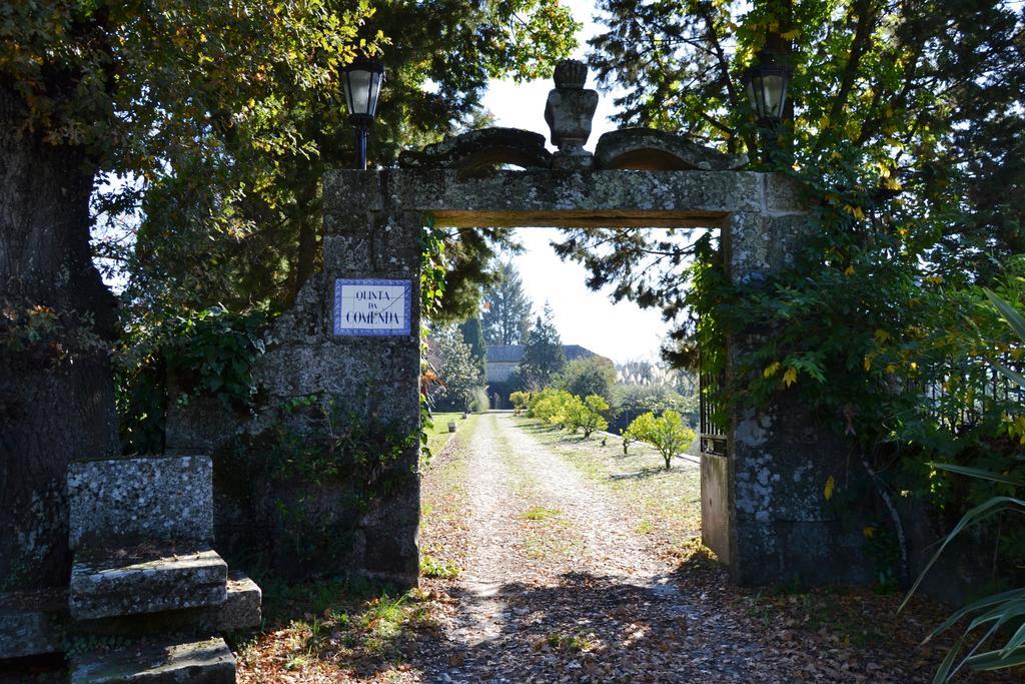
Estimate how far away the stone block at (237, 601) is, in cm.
390.6
